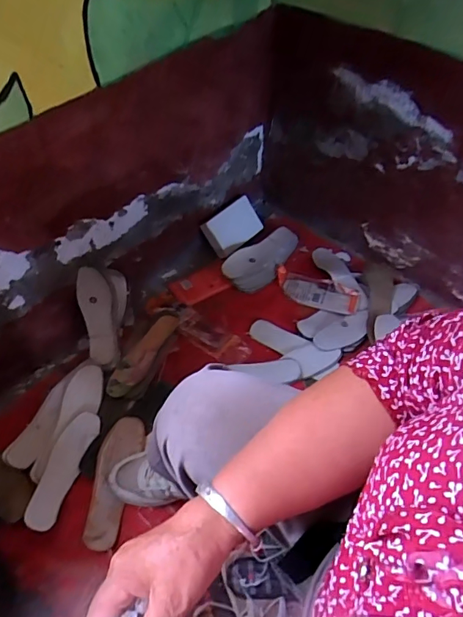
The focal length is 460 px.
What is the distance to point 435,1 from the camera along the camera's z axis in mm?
753

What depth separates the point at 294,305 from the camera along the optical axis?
1.10 metres

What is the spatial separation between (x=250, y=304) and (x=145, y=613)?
2.695 feet

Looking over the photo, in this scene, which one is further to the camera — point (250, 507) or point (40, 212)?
point (40, 212)

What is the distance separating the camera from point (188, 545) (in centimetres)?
31.7

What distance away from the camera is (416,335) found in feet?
1.25

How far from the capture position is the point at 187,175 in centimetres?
103.4

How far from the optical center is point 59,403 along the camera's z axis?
3.067ft

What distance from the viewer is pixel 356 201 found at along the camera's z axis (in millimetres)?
1104

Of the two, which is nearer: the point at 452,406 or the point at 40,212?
the point at 452,406

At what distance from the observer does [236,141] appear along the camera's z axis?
1.14 metres

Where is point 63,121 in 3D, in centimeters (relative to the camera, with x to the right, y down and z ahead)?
(-26.0, -29.0, 71.3)

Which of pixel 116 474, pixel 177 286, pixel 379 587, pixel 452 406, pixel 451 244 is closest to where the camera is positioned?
pixel 379 587

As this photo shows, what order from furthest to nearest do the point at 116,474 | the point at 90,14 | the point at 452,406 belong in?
the point at 116,474, the point at 90,14, the point at 452,406

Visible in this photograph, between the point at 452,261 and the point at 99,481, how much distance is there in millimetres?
857

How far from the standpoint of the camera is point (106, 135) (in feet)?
2.64

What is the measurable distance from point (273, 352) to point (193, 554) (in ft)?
2.35

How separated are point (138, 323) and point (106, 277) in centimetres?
15.0

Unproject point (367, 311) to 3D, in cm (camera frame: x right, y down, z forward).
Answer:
(31.3, 0.8, 106.1)

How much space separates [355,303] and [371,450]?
0.74m

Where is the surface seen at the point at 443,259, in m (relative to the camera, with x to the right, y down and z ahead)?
(0.476, -0.109, 1.031)

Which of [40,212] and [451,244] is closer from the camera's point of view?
[40,212]

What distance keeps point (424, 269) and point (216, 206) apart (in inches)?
20.94
